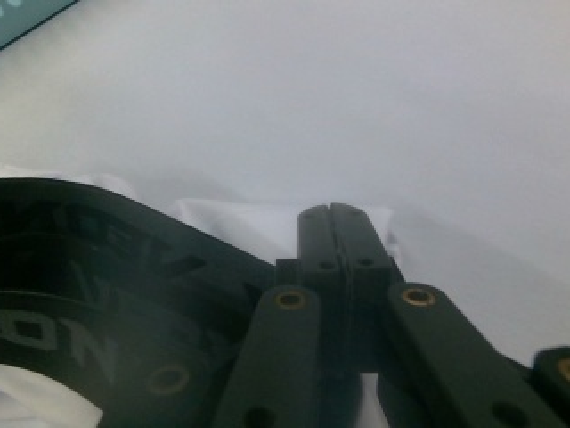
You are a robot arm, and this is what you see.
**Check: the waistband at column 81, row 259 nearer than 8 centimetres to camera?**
No

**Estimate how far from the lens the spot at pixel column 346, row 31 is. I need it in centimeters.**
~21.3 centimetres

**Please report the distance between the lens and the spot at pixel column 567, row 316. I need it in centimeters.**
~12.0 centimetres

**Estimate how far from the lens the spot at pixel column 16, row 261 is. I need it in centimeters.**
~10.1 centimetres

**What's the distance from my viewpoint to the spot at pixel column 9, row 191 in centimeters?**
~10.2 centimetres

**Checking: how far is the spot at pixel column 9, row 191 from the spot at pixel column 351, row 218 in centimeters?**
~9.0 centimetres

